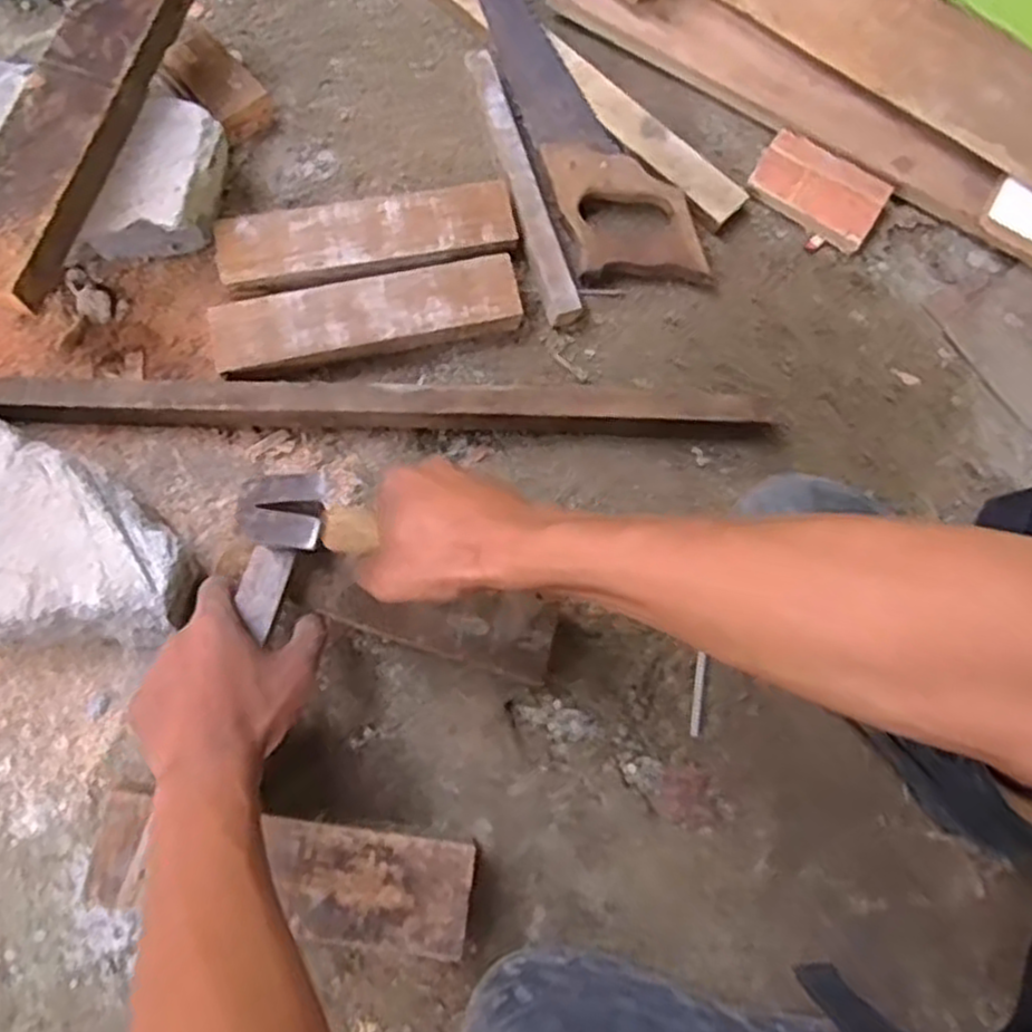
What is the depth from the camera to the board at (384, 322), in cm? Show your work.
Opposite edges: (208, 347), (520, 291)
True size across the line of sight: about 23.6 cm
Apparent size = sqrt((520 - 208)^2 + (347 - 291)^2) = 317 px
Focal length: about 850 px
Distance = focal length * true size / apparent size = 850 * 23.6 / 317 = 63.3 cm
